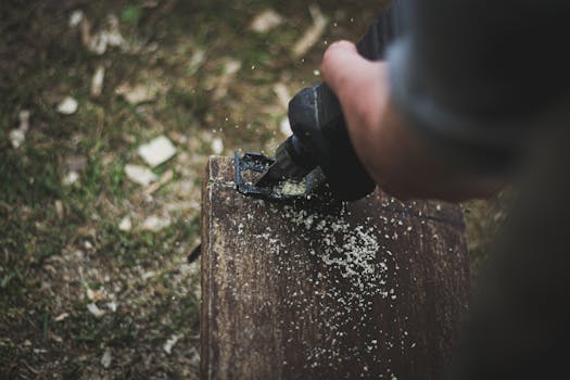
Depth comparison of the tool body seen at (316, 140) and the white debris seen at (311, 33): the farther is the white debris.
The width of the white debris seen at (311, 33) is 1.0 in.
